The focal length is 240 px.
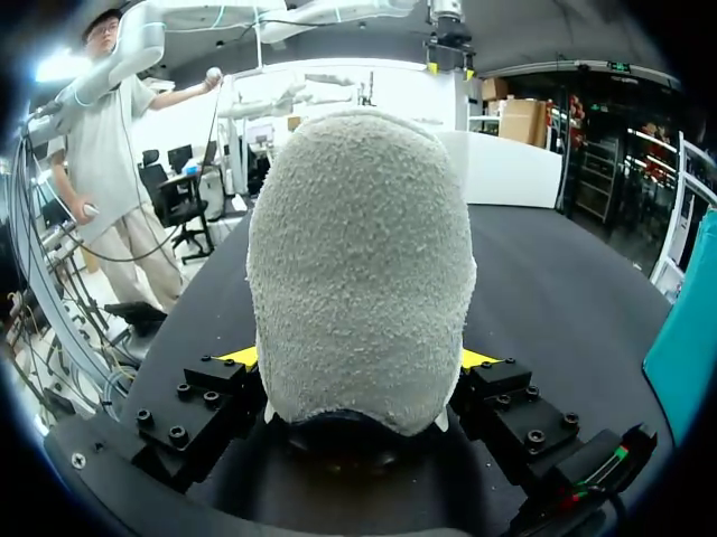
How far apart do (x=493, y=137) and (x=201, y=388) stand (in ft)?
1.66

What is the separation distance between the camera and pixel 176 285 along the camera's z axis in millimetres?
978

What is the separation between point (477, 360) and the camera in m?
0.08

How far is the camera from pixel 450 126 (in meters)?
4.04

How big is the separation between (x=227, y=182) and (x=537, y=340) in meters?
2.31

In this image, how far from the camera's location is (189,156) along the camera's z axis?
3352 millimetres

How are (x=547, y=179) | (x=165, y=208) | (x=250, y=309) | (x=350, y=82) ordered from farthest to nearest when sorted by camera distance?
(x=165, y=208), (x=350, y=82), (x=547, y=179), (x=250, y=309)

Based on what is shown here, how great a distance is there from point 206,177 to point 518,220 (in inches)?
105.27

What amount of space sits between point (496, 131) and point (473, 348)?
481.2 cm

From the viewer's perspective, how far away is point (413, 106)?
3838 millimetres

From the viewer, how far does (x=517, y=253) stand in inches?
9.68

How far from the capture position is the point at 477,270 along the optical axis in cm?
21.6

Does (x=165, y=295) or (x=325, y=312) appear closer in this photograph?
(x=325, y=312)

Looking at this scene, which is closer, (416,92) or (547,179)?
(547,179)

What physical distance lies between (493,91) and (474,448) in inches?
201.83

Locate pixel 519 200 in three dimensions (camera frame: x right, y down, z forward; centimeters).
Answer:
(35.1, -14.0, 42.5)

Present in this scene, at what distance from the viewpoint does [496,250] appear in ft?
0.83

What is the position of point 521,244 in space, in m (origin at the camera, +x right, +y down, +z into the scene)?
(0.219, -0.027, 0.268)

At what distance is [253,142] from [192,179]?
2.98 m

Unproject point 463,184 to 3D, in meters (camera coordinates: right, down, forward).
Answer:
(0.196, -0.152, 0.402)

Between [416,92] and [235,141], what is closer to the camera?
[235,141]

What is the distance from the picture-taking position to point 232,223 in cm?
165.6

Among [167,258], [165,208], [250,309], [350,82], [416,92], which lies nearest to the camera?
[250,309]
